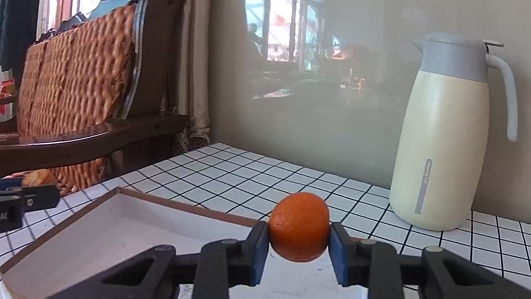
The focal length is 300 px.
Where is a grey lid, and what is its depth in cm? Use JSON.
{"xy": [454, 58], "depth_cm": 33.6}
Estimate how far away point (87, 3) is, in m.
1.434
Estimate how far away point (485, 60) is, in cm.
33.0
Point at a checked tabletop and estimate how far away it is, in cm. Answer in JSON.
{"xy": [530, 259], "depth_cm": 31.5}
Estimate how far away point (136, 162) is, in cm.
61.3
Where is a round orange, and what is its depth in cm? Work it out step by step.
Location: (299, 232)
Endpoints: (298, 192), (298, 262)
Size in pixels = 262 - 192 = 70 px
True size: about 3.3 cm
Distance = focal length * true size / size in pixels = 300 * 3.3 / 70 = 14.1 cm
